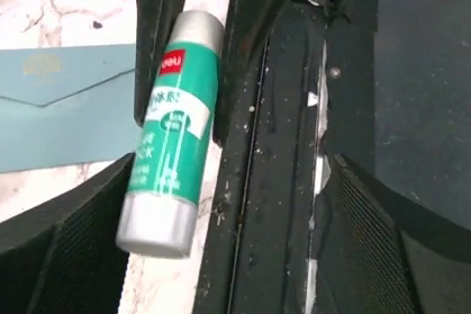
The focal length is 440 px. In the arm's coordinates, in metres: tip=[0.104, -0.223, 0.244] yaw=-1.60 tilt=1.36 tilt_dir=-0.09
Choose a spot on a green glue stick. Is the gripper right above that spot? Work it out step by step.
Green glue stick: at (159, 215)
Going straight down, the gripper lands at: (175, 262)
Gap right in the picture ~ -0.025 m
Gap up in the picture ~ -0.025 m, after correcting for the viewing angle (in raw pixels, the point is above the landing spot)
Picture right, in the arm's axes = (cos(yaw), sin(yaw)) = (cos(-1.60), sin(-1.60)) = (-0.029, -1.000)
Picture up, in the arm's axes = (-sin(yaw), cos(yaw)) = (1.000, -0.029)
Move = gap right * picture right + gap up * picture up = -0.025 * (-0.029, -1.000) + (-0.025) * (1.000, -0.029) = (-0.024, 0.026) m
New position = tip + move = (0.104, -0.223) + (-0.024, 0.026) = (0.080, -0.197) m
Distance to move = sqrt((-0.024)**2 + 0.026**2) = 0.035 m
Lined up (within 0.02 m)? 0.035 >= 0.02, so no
